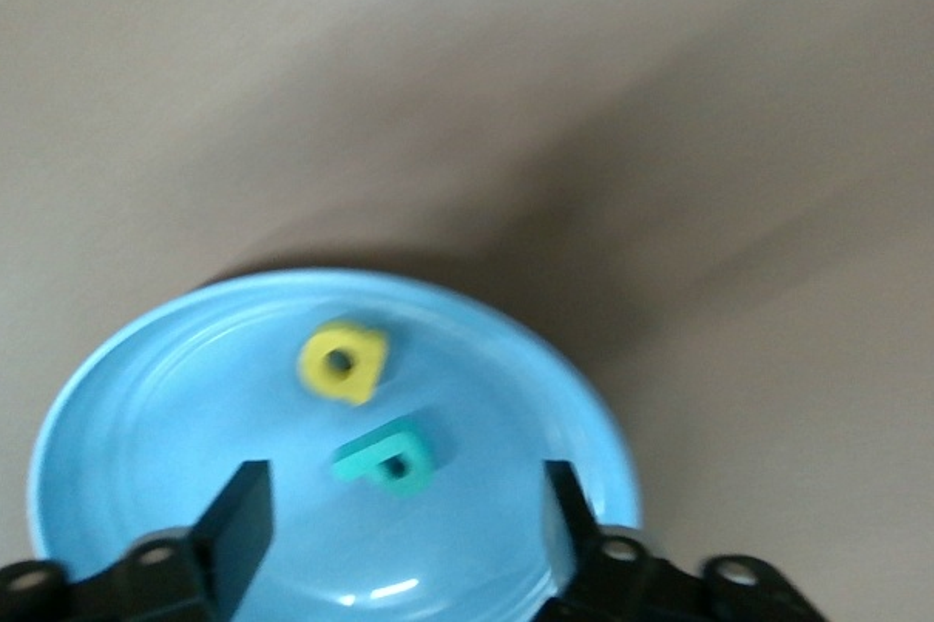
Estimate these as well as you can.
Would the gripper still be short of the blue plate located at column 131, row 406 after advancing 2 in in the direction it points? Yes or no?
no
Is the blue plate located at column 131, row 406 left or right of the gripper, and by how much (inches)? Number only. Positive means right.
-4
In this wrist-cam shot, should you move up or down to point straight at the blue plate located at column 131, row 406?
up
